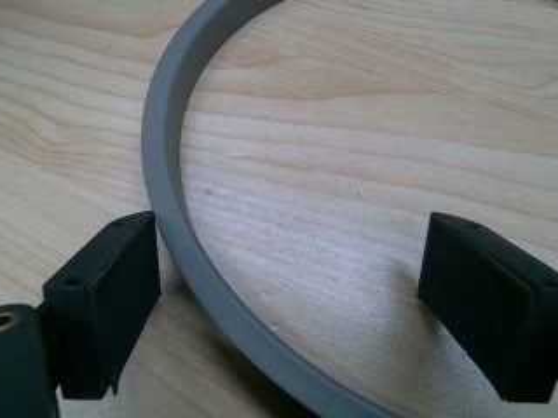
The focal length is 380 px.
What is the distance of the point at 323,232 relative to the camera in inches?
4.49

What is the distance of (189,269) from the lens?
81mm

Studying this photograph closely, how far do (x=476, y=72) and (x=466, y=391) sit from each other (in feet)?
0.380

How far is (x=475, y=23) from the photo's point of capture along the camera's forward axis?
0.165m

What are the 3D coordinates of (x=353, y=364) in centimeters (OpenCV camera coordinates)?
(1.8, 3.9, 9.6)

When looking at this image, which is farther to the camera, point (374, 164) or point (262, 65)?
point (262, 65)

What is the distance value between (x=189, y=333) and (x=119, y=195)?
50 millimetres

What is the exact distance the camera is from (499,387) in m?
0.068

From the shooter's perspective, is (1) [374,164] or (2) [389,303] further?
(1) [374,164]

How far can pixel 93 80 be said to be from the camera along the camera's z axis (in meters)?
0.144

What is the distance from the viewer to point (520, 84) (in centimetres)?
14.7

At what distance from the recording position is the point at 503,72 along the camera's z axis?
150mm

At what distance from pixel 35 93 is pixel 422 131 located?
145 millimetres

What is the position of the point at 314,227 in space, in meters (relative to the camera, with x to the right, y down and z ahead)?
(0.011, 0.006, 0.115)

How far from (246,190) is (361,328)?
2.08 inches

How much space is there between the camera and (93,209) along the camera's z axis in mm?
116

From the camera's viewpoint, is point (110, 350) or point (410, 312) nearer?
point (110, 350)
